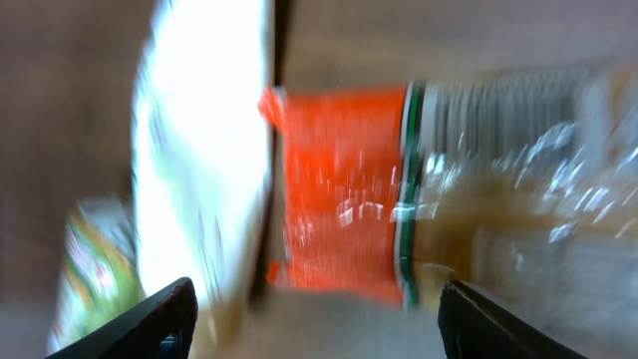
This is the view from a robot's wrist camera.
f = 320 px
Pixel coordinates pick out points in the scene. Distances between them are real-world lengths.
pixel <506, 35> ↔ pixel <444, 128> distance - 1.5in
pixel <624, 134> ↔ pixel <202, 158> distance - 5.9in
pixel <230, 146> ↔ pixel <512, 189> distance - 4.5in
